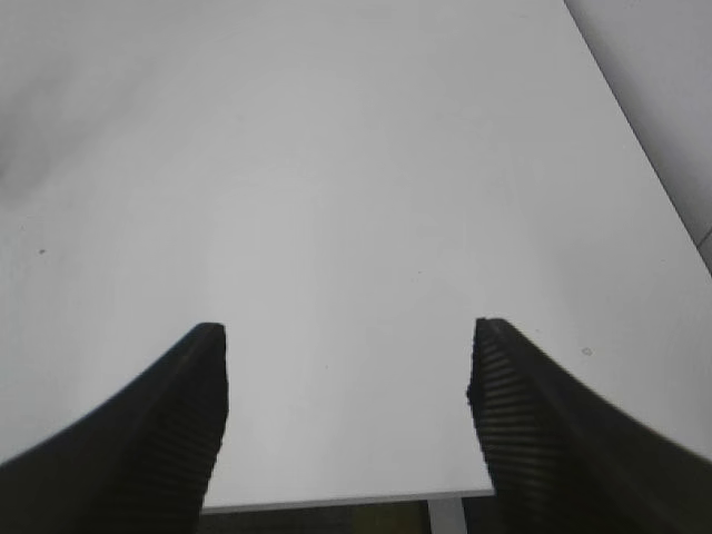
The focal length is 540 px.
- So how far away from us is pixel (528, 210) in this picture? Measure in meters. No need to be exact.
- 0.47 meters.
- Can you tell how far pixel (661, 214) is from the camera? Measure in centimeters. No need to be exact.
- 48 centimeters.
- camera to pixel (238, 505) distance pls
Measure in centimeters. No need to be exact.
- 33 centimeters.
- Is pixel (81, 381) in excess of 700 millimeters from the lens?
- No.
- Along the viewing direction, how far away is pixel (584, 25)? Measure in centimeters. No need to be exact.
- 68 centimeters.
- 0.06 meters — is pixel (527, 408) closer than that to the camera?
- No.
